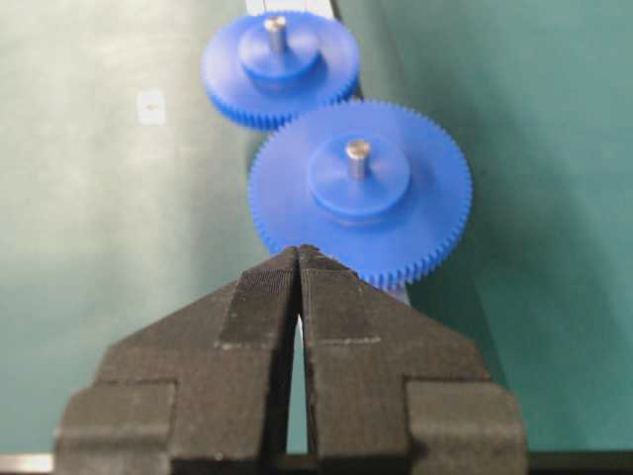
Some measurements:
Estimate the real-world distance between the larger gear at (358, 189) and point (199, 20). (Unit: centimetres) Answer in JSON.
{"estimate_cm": 25.5}
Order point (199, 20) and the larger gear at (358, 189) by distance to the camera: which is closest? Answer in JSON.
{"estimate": "larger gear at (358, 189)"}
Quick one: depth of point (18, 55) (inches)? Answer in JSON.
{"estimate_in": 19.6}
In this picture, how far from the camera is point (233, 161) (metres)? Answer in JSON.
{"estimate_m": 0.427}
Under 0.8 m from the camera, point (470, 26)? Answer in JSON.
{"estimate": true}
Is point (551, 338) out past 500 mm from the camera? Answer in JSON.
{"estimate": false}
